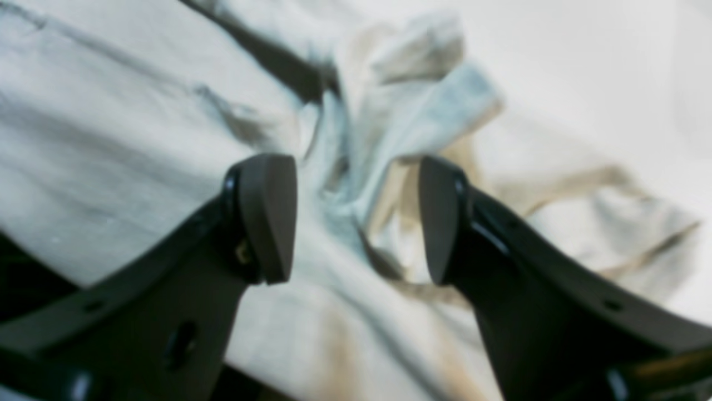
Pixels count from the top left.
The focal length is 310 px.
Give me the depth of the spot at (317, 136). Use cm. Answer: around 18.9 cm
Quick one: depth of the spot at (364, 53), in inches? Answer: around 7.0 in
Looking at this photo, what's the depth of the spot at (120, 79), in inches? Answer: around 7.5 in
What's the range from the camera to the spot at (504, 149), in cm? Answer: around 19.5 cm
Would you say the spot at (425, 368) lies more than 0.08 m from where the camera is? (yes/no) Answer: yes
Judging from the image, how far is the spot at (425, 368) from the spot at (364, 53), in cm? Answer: around 18.5 cm
